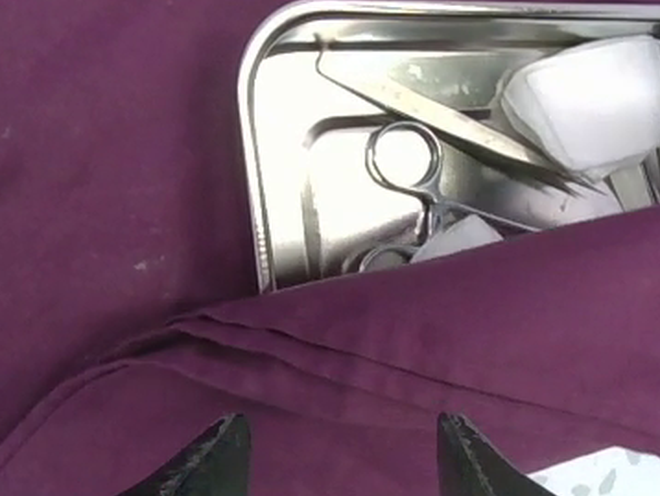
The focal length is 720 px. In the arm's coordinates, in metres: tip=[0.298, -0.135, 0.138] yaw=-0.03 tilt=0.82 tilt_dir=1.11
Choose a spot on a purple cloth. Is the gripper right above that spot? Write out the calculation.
Purple cloth: pixel (17, 34)
Spot straight below the gripper: (250, 362)
Offset right in the picture ≈ -0.061 m
Offset up in the picture ≈ 0.099 m
Picture right, in the arm's axes = (cos(yaw), sin(yaw)) = (cos(-0.03), sin(-0.03)) = (1.000, -0.030)
Picture up, in the arm's axes = (-sin(yaw), cos(yaw)) = (0.030, 1.000)
Move = offset right × picture right + offset up × picture up = -0.061 × (1.000, -0.030) + 0.099 × (0.030, 1.000) = (-0.058, 0.101) m
Goal = tip + move = (0.298, -0.135) + (-0.058, 0.101) = (0.240, -0.034) m
Length of the move = √((-0.058)² + 0.101²) = 0.116 m
Lined up (within 0.02 m)? 0.116 ≥ 0.02, so no
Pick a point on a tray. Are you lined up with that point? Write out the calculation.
Tray: pixel (318, 207)
Spot straight below the gripper: (250, 362)
Offset right in the picture ≈ 0.038 m
Offset up in the picture ≈ 0.048 m
Picture right, in the arm's axes = (cos(yaw), sin(yaw)) = (cos(-0.03), sin(-0.03)) = (1.000, -0.030)
Picture up, in the arm's axes = (-sin(yaw), cos(yaw)) = (0.030, 1.000)
Move = offset right × picture right + offset up × picture up = 0.038 × (1.000, -0.030) + 0.048 × (0.030, 1.000) = (0.039, 0.047) m
Goal = tip + move = (0.298, -0.135) + (0.039, 0.047) = (0.337, -0.088) m
Length of the move = √(0.039² + 0.047²) = 0.061 m
Lined up (within 0.02 m)? 0.061 ≥ 0.02, so no
